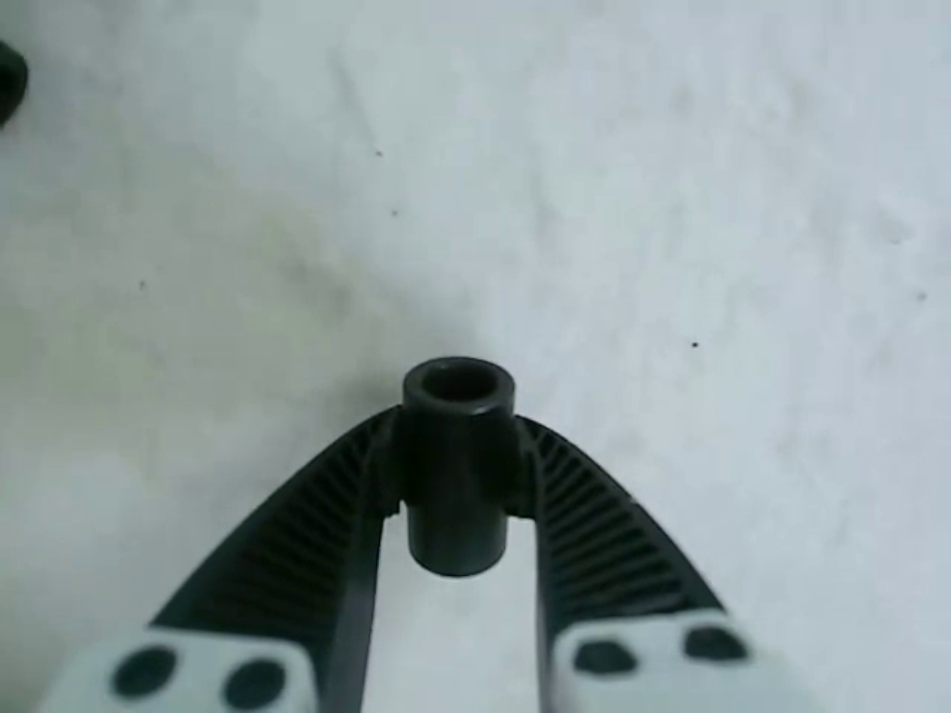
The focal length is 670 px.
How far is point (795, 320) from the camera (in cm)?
15.2
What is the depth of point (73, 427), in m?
0.134
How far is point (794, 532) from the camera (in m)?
0.164
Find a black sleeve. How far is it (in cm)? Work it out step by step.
Pixel: (458, 461)
Opposite edges: (449, 357), (468, 575)
Size in the image = √((468 - 449)² + (575 - 357)²) = 219 px
Real size ≈ 4.2 cm
Depth = focal length · real size / size in the image = 670 · 4.2 / 219 = 12.8 cm
